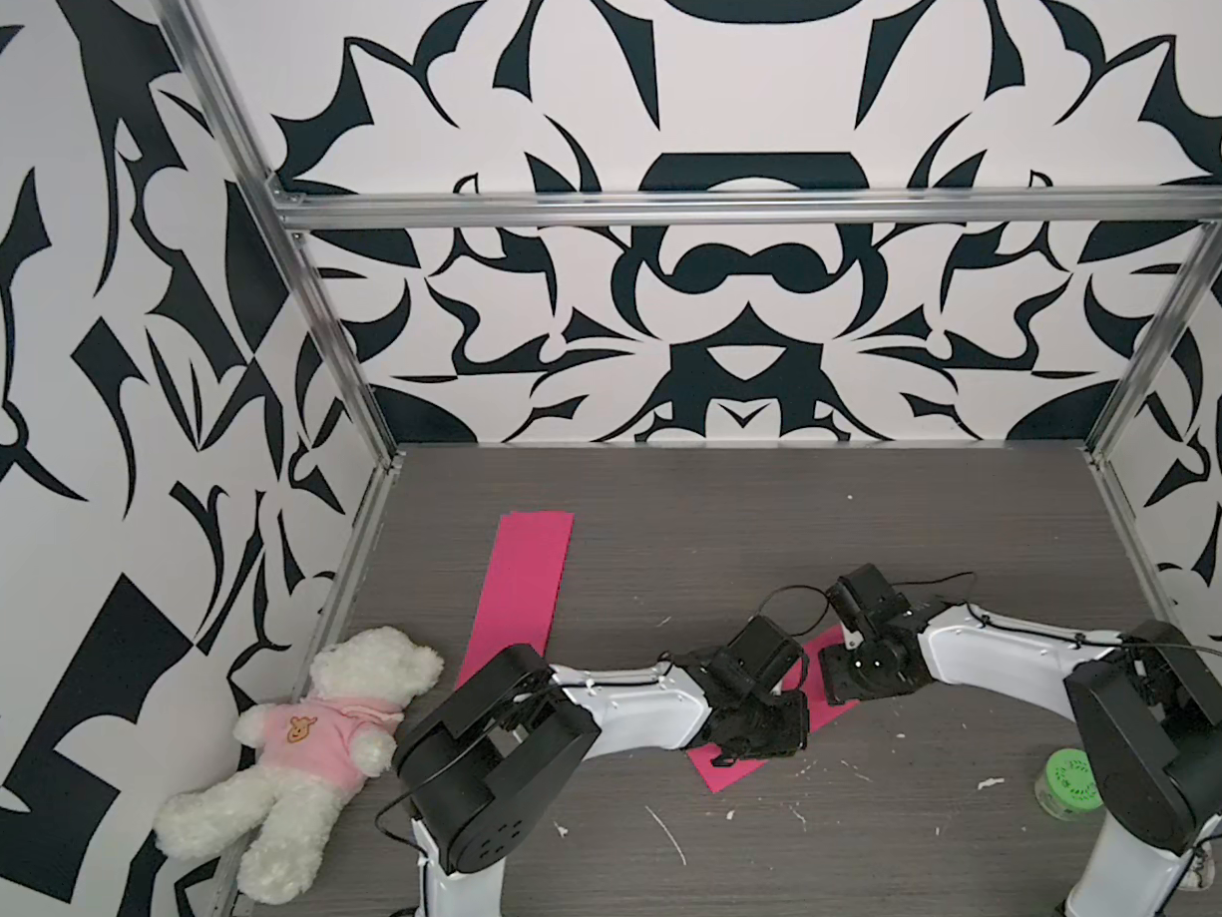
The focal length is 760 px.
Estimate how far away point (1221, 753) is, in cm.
50.0
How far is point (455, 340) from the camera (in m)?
1.116
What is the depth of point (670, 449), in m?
1.264
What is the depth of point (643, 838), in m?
0.854
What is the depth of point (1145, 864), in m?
0.553
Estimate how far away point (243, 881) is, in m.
0.729
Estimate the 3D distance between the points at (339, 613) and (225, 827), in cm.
35.8
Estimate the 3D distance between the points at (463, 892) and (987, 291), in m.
0.967
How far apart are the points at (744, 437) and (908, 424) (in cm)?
27.0
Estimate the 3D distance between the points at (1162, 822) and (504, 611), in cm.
79.1
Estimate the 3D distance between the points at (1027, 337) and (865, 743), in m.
0.649
